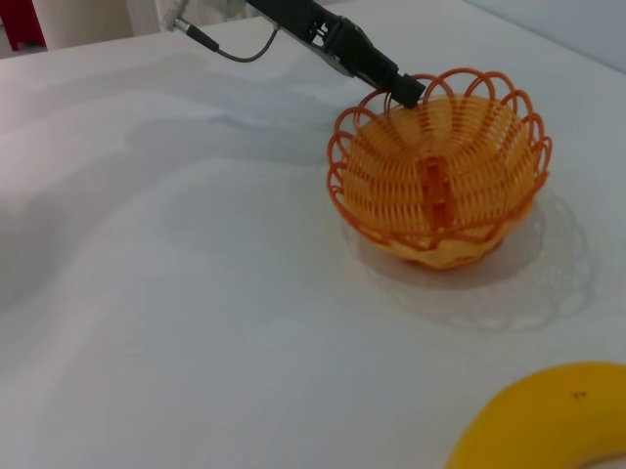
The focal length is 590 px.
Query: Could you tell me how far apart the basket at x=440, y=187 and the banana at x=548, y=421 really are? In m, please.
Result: They're about 0.189 metres apart.
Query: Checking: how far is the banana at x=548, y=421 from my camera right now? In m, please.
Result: Approximately 0.214 metres.
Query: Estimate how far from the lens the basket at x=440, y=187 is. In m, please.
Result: Maybe 0.375 metres.
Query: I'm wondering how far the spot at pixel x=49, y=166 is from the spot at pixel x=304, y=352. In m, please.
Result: About 0.282 metres.
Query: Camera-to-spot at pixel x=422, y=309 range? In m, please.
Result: Roughly 0.309 metres from the viewpoint.
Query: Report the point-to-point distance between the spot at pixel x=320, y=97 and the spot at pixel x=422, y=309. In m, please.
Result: Around 0.283 metres.
